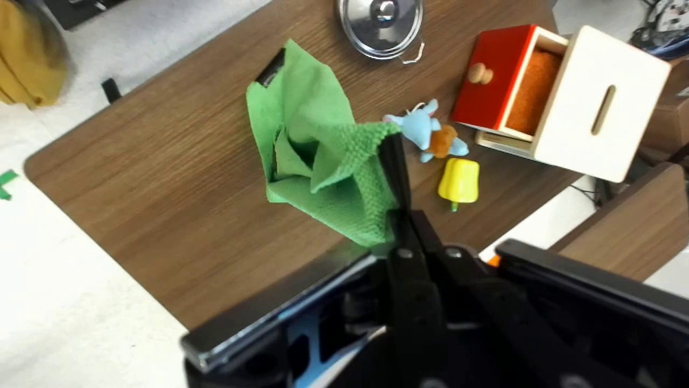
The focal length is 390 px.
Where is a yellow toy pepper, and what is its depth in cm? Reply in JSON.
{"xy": [458, 189], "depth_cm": 50.8}
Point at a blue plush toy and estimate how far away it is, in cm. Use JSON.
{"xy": [417, 123], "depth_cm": 46.8}
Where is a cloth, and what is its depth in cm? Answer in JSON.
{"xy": [32, 53], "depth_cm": 78.6}
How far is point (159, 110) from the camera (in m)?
0.41
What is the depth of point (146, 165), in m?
0.42
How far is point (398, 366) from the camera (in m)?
0.09
